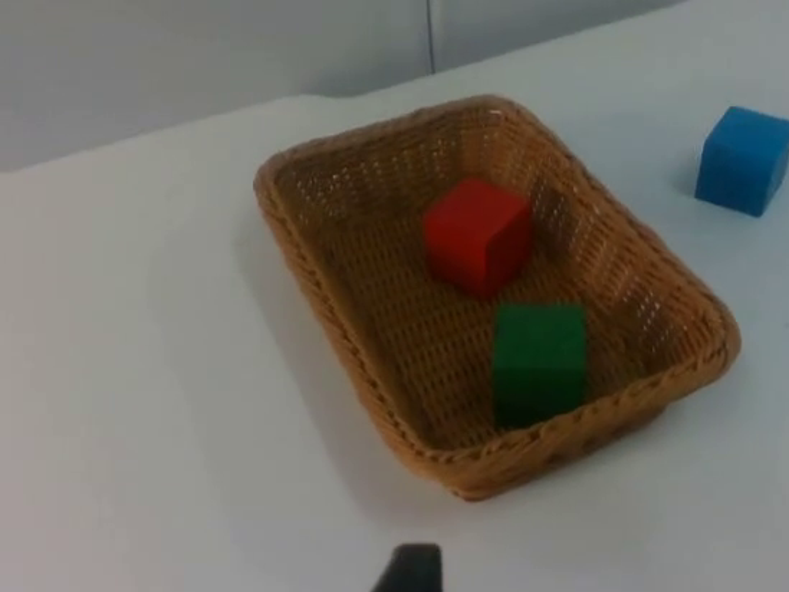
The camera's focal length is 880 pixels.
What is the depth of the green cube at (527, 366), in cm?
45.0
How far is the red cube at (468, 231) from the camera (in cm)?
57.1
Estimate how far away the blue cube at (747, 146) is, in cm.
59.9
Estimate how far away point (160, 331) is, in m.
0.566
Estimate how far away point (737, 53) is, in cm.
77.1
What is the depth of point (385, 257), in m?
0.589
